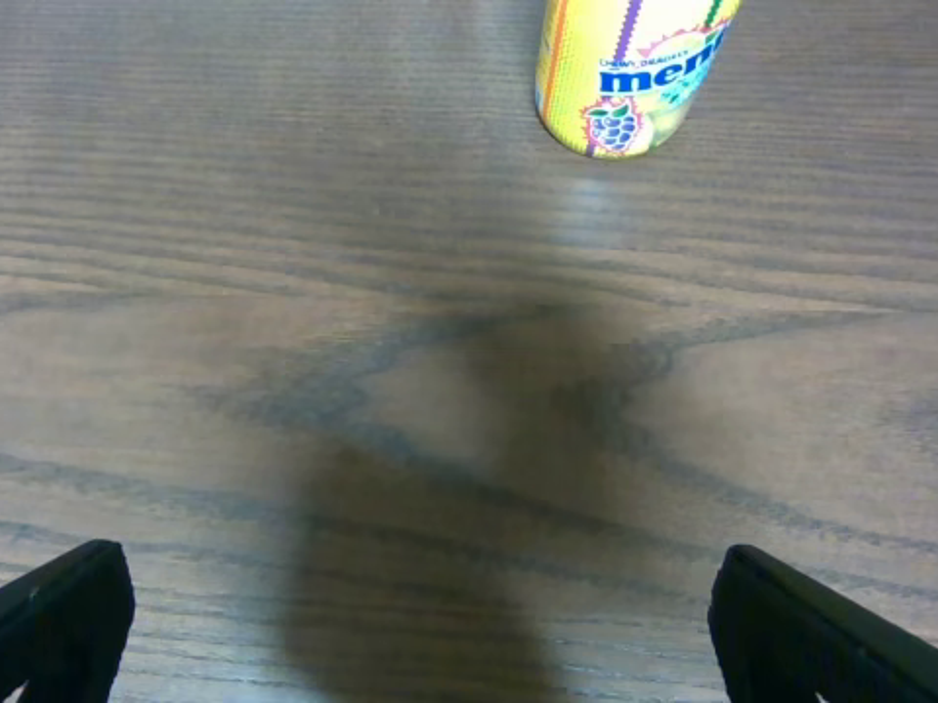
The gripper's remaining advance to be level with the yellow can is 14 cm.
With the gripper as reference, the yellow can sits to the right.
Looking through the wrist camera, the vertical separation between the gripper's forward line and the yellow can is 7 cm up.
